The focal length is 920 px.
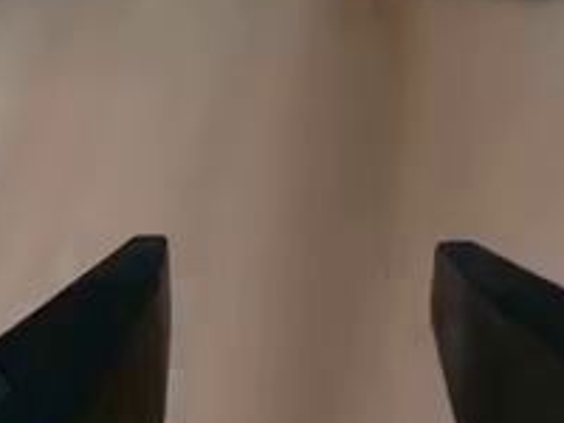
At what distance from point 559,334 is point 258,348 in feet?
0.427

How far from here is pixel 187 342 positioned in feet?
0.690

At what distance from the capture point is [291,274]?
0.715 feet

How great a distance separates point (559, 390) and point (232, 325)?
0.451 ft

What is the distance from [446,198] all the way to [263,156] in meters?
0.048

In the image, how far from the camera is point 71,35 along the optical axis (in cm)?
28.0

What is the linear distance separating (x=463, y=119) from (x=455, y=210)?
30mm

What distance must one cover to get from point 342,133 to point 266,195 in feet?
0.091

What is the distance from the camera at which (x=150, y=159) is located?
245 mm

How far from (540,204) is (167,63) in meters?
0.113

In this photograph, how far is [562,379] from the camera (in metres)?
0.078

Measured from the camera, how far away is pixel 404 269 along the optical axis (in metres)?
0.216

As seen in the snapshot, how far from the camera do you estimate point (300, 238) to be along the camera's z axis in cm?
22.4

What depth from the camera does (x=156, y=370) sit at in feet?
0.311

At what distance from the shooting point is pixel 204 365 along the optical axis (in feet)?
0.677

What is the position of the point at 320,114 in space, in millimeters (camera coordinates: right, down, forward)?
(10, -27, 248)

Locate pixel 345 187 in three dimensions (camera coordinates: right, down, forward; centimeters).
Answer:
(1.5, -0.6, 23.2)

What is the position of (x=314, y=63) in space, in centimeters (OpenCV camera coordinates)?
(0.9, -4.3, 26.0)
